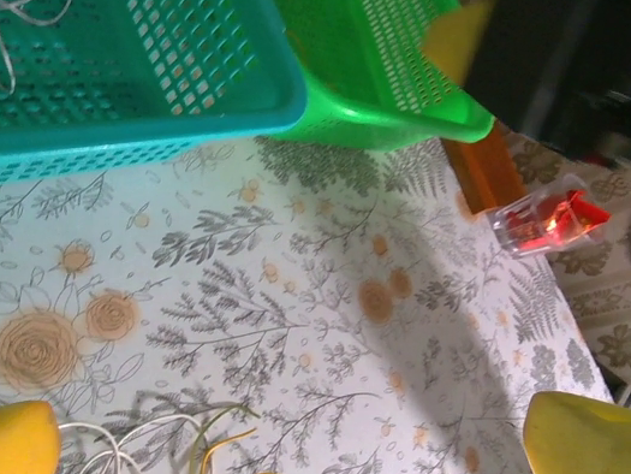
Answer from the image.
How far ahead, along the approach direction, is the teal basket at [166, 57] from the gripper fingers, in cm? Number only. 26.9
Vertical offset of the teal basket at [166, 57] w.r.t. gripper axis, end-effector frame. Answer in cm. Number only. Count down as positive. -5.2
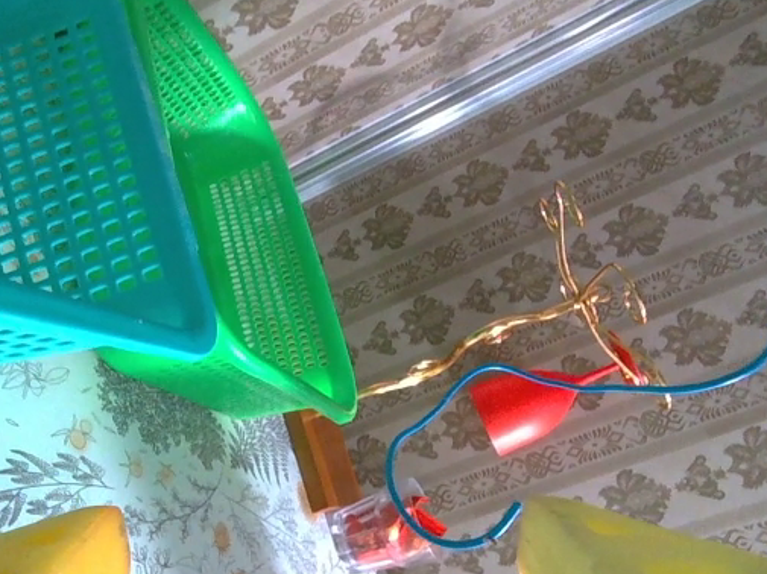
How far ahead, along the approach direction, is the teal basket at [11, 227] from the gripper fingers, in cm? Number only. 21.8
